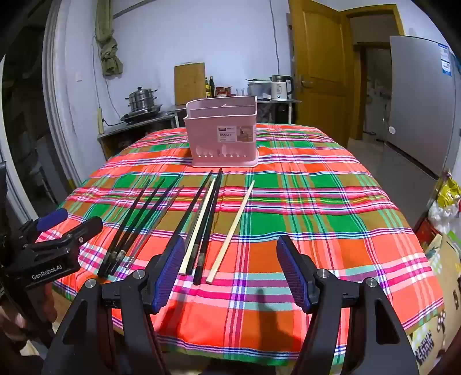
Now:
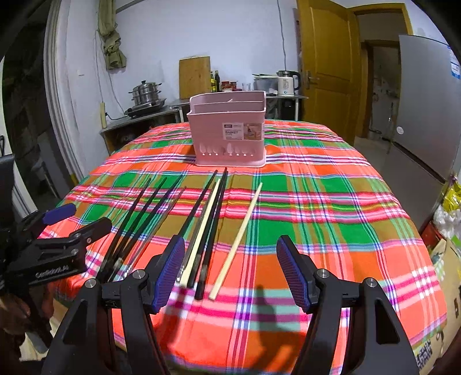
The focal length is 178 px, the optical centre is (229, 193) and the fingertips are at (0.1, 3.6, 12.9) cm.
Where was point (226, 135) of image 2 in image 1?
[220, 137]
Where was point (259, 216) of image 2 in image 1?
[251, 209]
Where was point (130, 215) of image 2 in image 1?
[132, 212]
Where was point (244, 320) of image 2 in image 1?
[239, 300]
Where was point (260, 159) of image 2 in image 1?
[253, 159]
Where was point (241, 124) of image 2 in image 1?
[234, 127]
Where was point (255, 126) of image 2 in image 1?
[247, 128]
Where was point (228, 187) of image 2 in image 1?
[222, 185]
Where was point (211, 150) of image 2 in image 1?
[207, 152]
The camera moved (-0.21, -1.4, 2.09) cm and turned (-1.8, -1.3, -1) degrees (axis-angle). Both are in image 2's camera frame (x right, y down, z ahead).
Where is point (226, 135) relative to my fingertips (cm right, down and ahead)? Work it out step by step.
Same point in image 1: (220, 137)
Lens distortion: small
Corrected for the turn = (220, 137) rotated by (1.8, 1.3, 1) degrees = (225, 131)
Disparity in y = 131 - 135 = -4 px, too small to triangulate
Depth by eye ≈ 31.4 cm
Right of the camera ≈ -0.5 cm
Down from the camera ≈ -10.7 cm
Offset = (right, down, depth) - fingertips = (-0.5, -10.7, 31.4) - (0.1, 3.6, 12.9) = (-0.6, -14.3, 18.5) cm
Between the fingers? no
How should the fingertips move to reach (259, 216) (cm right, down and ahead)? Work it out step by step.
Same point in image 1: (251, 209)
Lens distortion: small
Corrected for the turn = (251, 209) rotated by (1.8, 1.3, 1) degrees = (255, 204)
Disparity in y = 204 - 216 = -12 px
Pixels from centre = 204 - 193 = 11 px
Depth = (focal length * move down - pixels from centre * move ahead) / disparity = (178 * (-1.4) - 11 * 2.09) / (-12) = (-249.2 - 22.99) / (-12) = -272.19 / (-12) = 22.7 cm
Right of the camera = (x - centre x) * depth / focal length = (259 - 229) * 22.7 / 178 = 3.8 cm
Down from the camera = (y - centre y) * depth / focal length = (216 - 193) * 22.7 / 178 = 2.9 cm
Offset = (right, down, depth) - fingertips = (3.8, 2.9, 22.7) - (0.1, 3.6, 12.9) = (3.7, -0.7, 9.8) cm
Between the fingers? no
